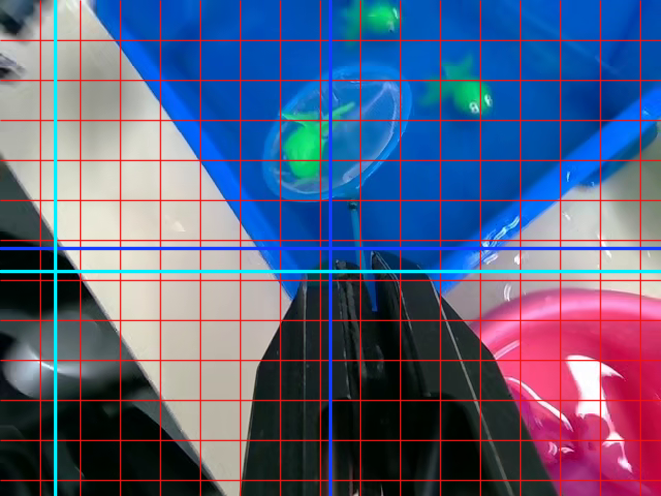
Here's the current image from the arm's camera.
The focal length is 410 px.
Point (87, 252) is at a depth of 13 inches.
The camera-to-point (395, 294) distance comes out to 3 inches.
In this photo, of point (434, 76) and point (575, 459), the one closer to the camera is point (575, 459).
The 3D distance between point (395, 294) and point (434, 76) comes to 8 inches.
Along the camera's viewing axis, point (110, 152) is 14 inches out.
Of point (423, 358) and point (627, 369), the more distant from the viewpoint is point (627, 369).
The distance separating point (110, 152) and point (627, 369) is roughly 15 inches.
